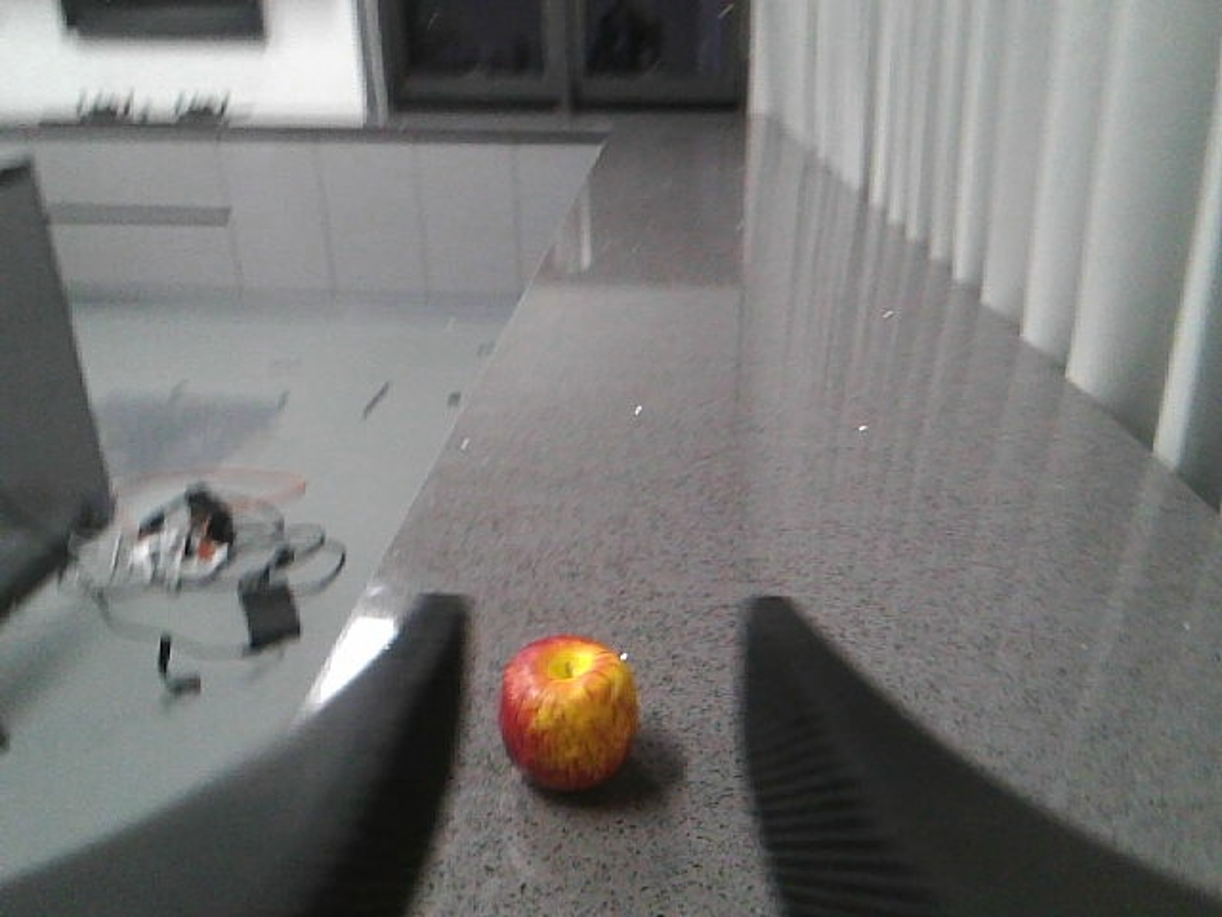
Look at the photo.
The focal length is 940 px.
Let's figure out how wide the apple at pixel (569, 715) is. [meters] 0.068 m
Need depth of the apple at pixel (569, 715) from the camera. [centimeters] 46.0 cm
